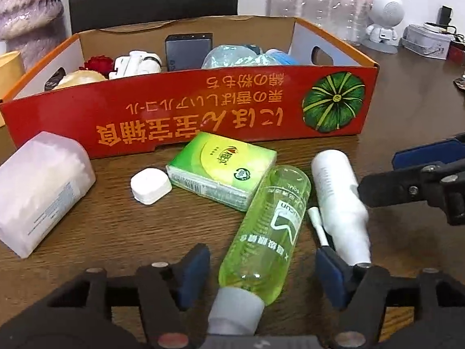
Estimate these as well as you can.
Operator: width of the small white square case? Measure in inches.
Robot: 1.1 inches
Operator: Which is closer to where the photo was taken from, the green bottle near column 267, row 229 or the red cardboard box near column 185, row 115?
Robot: The green bottle
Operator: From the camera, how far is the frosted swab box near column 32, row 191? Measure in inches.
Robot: 6.0 inches
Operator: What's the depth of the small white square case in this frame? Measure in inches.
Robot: 7.8 inches
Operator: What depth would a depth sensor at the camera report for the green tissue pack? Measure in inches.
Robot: 7.9 inches
